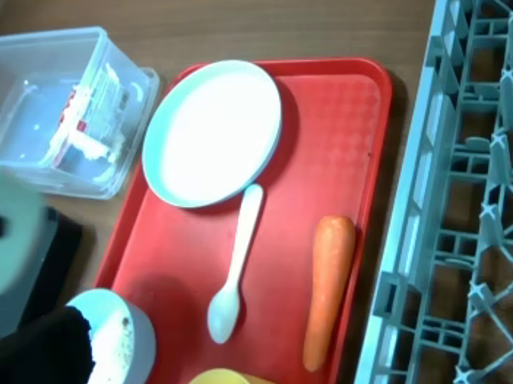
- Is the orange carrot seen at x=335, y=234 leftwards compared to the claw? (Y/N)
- N
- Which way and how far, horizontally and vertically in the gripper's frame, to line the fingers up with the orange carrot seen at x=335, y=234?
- right: 0.7 inches, down: 6.3 inches
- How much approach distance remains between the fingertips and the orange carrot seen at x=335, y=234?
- 10.8 inches
